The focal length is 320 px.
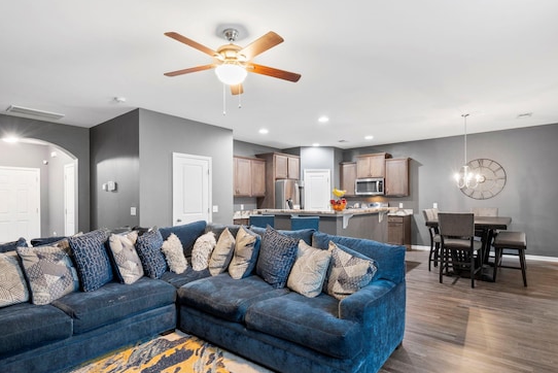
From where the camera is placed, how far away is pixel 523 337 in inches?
110

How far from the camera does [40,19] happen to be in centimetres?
251

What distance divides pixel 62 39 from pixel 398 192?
708 centimetres

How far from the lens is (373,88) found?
160 inches

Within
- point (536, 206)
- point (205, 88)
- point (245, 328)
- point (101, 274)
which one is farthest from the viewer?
point (536, 206)

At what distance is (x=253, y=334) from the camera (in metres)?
2.32

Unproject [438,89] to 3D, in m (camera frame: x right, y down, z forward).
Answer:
(2.03, -1.24, 4.12)

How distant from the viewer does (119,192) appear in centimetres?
529

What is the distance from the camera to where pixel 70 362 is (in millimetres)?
2289

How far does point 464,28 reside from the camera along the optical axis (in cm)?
266

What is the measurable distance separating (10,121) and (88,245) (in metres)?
3.87

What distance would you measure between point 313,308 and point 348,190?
21.9ft

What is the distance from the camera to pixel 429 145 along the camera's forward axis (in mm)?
7616

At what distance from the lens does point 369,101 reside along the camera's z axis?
464 cm

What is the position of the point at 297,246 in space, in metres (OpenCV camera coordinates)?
(0.16, 0.54, 2.84)

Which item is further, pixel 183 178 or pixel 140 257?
pixel 183 178

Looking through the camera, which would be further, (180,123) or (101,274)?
(180,123)

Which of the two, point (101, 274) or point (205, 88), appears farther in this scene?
point (205, 88)

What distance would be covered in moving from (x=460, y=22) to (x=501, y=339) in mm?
2689

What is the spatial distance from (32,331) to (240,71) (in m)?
2.37

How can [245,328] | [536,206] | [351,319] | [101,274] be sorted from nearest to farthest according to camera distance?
[351,319]
[245,328]
[101,274]
[536,206]

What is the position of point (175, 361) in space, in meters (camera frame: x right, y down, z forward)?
(-0.79, 1.34, 2.41)

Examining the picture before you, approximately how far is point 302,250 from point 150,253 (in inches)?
59.6
